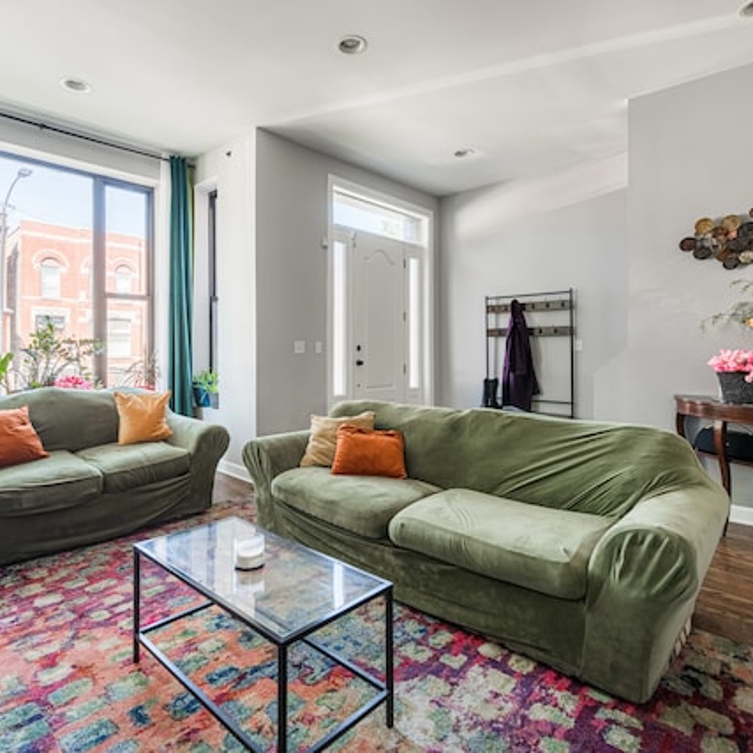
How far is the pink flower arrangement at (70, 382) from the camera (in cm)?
419.9
